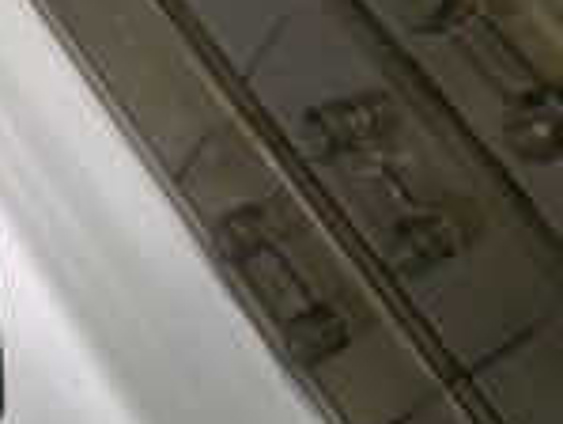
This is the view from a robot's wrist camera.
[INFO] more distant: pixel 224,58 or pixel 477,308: Pixel 224,58
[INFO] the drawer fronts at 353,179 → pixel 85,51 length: 8 cm
